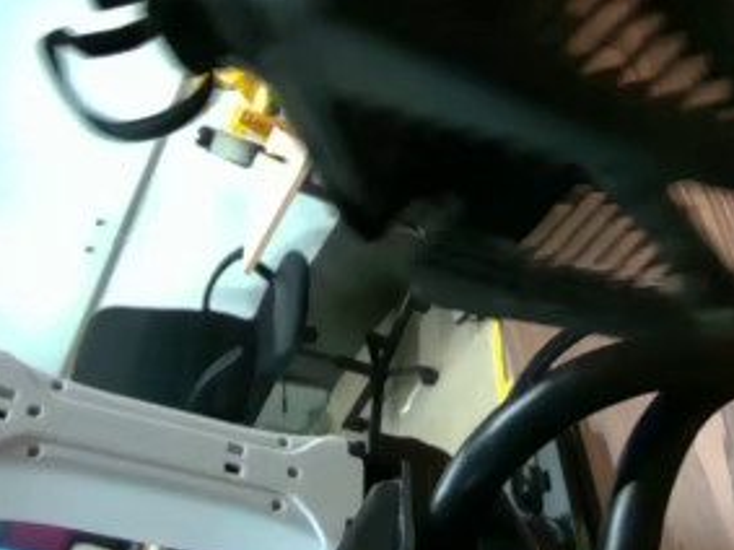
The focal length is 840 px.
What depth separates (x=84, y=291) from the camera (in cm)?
296.5

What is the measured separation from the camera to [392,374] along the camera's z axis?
112.49 inches

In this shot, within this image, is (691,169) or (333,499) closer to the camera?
(691,169)

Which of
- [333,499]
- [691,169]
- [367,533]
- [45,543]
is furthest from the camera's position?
[45,543]

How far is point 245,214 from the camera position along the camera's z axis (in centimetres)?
278.7

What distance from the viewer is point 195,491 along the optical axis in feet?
1.280

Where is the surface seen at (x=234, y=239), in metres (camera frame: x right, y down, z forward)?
(-0.428, -0.121, 2.831)

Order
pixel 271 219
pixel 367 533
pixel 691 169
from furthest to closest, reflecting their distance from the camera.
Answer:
pixel 271 219 > pixel 691 169 > pixel 367 533

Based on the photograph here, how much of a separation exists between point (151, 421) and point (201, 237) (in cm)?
246.9

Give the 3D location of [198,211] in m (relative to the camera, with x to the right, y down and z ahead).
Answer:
(-0.535, -0.210, 2.769)

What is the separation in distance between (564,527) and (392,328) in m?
2.422

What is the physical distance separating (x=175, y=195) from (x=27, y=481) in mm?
2434

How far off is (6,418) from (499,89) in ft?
1.073

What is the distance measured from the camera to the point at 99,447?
0.386 meters

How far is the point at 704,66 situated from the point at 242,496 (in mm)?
327

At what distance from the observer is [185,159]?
2676 millimetres

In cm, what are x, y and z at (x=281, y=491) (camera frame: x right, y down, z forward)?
(-3.8, 9.9, 40.3)

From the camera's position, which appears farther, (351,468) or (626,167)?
(351,468)

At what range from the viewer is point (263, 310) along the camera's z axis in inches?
102.01

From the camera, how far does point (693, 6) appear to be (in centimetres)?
11.4

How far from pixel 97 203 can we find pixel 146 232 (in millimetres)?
180

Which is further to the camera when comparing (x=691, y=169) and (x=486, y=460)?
(x=691, y=169)

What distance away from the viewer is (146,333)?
8.250 feet
